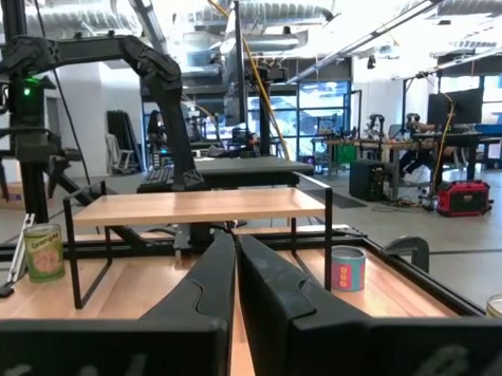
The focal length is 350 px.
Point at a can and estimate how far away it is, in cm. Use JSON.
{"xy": [42, 235], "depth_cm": 64.1}
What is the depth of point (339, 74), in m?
5.41
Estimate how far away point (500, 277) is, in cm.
249.9
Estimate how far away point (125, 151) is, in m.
5.61
